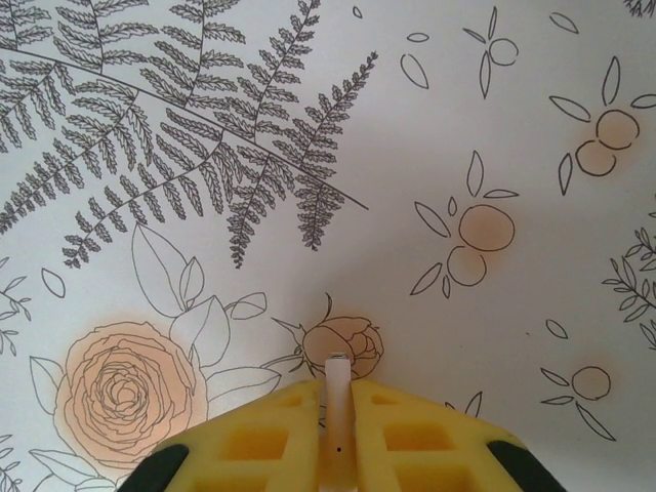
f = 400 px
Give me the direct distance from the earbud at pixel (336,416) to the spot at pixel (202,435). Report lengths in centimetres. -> 3.4 cm
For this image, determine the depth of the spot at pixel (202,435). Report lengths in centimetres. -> 6.6 cm
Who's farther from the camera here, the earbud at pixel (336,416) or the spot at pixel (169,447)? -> The earbud at pixel (336,416)
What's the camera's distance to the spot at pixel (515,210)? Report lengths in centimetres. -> 9.4 cm
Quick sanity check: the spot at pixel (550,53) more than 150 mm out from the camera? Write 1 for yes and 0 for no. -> 0
